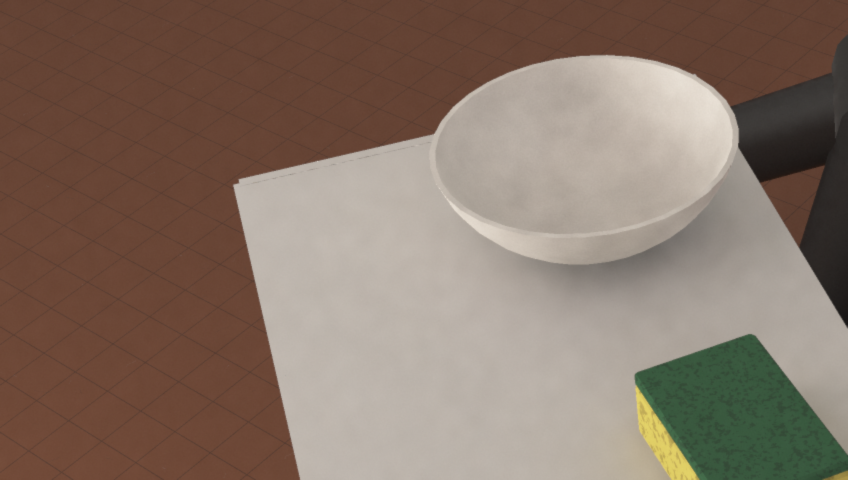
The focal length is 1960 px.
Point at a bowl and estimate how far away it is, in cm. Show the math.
Pixel: (585, 156)
Edges: (430, 159), (733, 159)
Apparent size = 733 − 430 = 303 px
True size ≈ 15.1 cm
Distance = focal length × true size / apparent size = 1960 × 15.1 / 303 = 97.7 cm
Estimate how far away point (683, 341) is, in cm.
92.4
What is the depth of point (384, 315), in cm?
96.8
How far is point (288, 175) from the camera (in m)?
1.07
